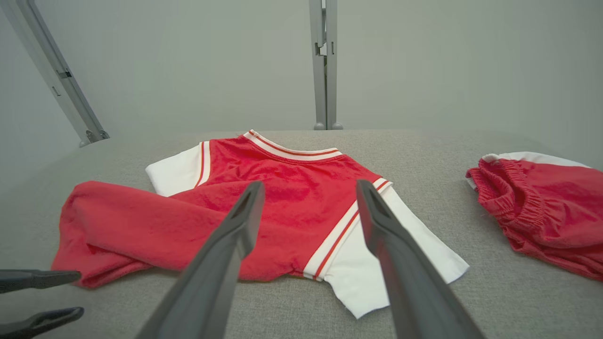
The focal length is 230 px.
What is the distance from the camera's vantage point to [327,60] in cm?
73.3

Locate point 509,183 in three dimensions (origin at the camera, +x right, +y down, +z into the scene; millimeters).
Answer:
(229, 16, 249)

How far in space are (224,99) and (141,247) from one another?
2.370 ft

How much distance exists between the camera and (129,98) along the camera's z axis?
0.921 metres

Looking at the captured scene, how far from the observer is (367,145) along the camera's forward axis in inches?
16.73

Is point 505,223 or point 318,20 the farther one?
point 318,20

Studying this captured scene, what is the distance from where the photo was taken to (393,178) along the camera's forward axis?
0.332 meters

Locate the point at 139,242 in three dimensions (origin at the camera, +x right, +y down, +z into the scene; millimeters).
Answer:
(-167, 76, 237)

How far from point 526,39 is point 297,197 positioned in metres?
0.794

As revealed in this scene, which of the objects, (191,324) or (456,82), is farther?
(456,82)

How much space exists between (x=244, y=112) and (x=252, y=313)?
0.777m

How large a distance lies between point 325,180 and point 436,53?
0.613 meters

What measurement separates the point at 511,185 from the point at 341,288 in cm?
21.4

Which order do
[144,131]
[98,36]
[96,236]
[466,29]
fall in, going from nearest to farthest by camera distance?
1. [96,236]
2. [466,29]
3. [98,36]
4. [144,131]

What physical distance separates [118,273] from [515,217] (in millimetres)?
402

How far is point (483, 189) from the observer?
0.261 meters

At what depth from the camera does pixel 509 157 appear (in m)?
0.268

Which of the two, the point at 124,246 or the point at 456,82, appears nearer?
the point at 124,246

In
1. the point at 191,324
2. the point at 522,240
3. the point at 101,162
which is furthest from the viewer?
the point at 101,162

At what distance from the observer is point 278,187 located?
30.5cm

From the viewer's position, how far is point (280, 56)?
750mm

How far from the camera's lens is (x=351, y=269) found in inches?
8.69

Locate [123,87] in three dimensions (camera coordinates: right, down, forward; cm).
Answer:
(-70.2, -32.4, 89.6)
